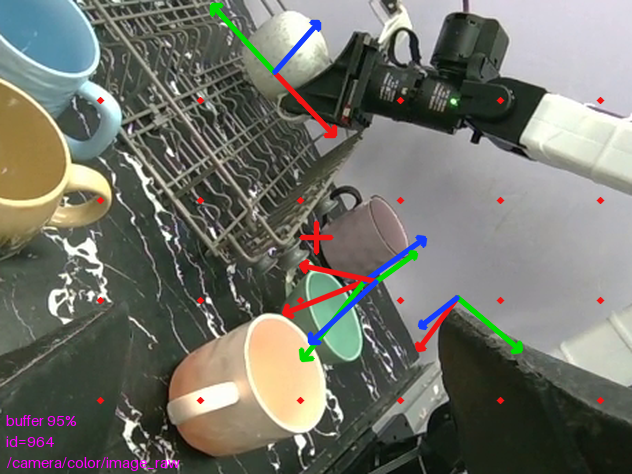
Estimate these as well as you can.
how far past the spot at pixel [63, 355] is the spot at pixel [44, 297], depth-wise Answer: About 24.7 centimetres.
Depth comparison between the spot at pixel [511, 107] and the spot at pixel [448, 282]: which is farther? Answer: The spot at pixel [448, 282].
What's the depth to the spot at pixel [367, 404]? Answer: About 62.4 centimetres.
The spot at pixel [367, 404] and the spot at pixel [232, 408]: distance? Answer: About 30.9 centimetres.
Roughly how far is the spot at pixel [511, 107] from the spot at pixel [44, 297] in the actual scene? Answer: About 43.3 centimetres.
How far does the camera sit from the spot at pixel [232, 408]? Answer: About 34.9 centimetres.
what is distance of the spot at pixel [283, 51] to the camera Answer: About 63.3 centimetres.
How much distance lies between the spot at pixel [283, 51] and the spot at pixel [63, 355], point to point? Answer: About 58.1 centimetres.
